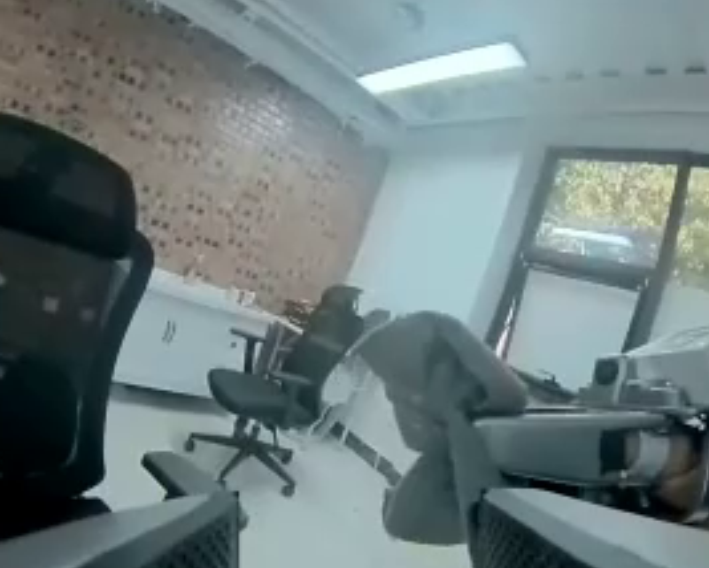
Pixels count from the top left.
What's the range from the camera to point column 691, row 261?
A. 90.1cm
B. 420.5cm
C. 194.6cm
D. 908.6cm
C.
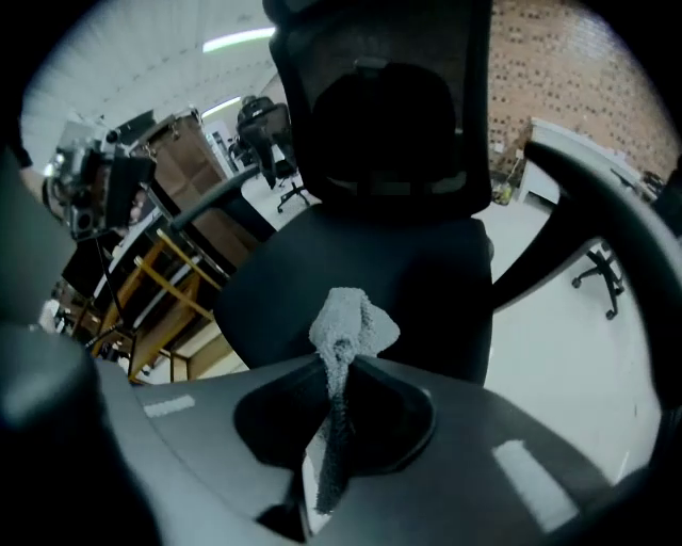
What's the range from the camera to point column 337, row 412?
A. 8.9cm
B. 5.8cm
A.
